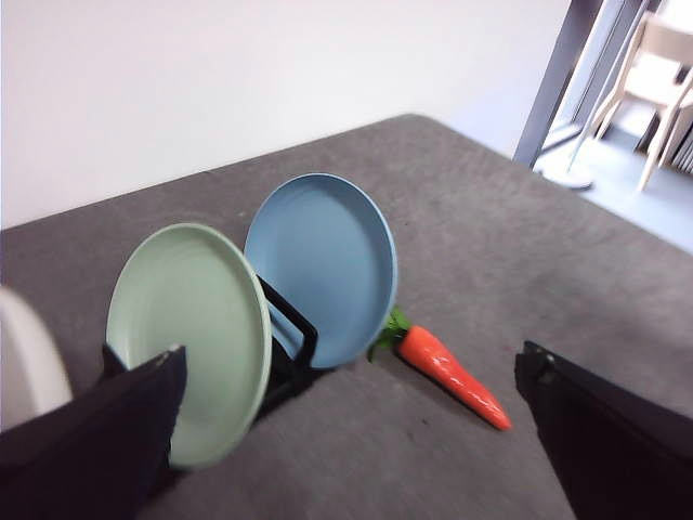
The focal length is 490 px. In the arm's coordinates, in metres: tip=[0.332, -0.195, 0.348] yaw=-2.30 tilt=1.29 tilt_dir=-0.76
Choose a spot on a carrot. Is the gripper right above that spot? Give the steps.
Carrot: pixel (454, 374)
Spot straight below the gripper: below the picture
Error right in the picture ≈ 0.145 m
Error up in the picture ≈ 0.267 m
Picture right, in the arm's axes = (cos(yaw), sin(yaw)) = (cos(-2.30), sin(-2.30)) = (-0.666, -0.746)
Picture up, in the arm's axes = (-sin(yaw), cos(yaw)) = (0.746, -0.666)
Move = error right * picture right + error up * picture up = 0.145 * (-0.666, -0.746) + 0.267 * (0.746, -0.666) = (0.103, -0.286) m
Target = tip + move = (0.332, -0.195) + (0.103, -0.286) = (0.435, -0.481) m
Length of the move = sqrt(0.103^2 + (-0.286)^2) = 0.304 m
Lined up (within 0.02 m)? 0.304 >= 0.02, so no
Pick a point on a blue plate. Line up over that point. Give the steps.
Blue plate: pixel (326, 265)
Spot straight below the gripper: below the picture
Error right in the picture ≈ -0.005 m
Error up in the picture ≈ 0.328 m
Picture right, in the arm's axes = (cos(yaw), sin(yaw)) = (cos(-2.30), sin(-2.30)) = (-0.666, -0.746)
Picture up, in the arm's axes = (-sin(yaw), cos(yaw)) = (0.746, -0.666)
Move = error right * picture right + error up * picture up = -0.005 * (-0.666, -0.746) + 0.328 * (0.746, -0.666) = (0.248, -0.215) m
Target = tip + move = (0.332, -0.195) + (0.248, -0.215) = (0.580, -0.410) m
Length of the move = sqrt(0.248^2 + (-0.215)^2) = 0.328 m
Lined up to begin with (within 0.02 m)? 0.328 >= 0.02, so no
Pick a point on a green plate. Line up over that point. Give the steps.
Green plate: pixel (190, 330)
Spot straight below the gripper: below the picture
Error right in the picture ≈ -0.126 m
Error up in the picture ≈ 0.237 m
Picture right, in the arm's axes = (cos(yaw), sin(yaw)) = (cos(-2.30), sin(-2.30)) = (-0.666, -0.746)
Picture up, in the arm's axes = (-sin(yaw), cos(yaw)) = (0.746, -0.666)
Move = error right * picture right + error up * picture up = -0.126 * (-0.666, -0.746) + 0.237 * (0.746, -0.666) = (0.261, -0.064) m
Target = tip + move = (0.332, -0.195) + (0.261, -0.064) = (0.593, -0.259) m
Length of the move = sqrt(0.261^2 + (-0.064)^2) = 0.269 m
Lined up to begin with (within 0.02 m)? 0.269 >= 0.02, so no
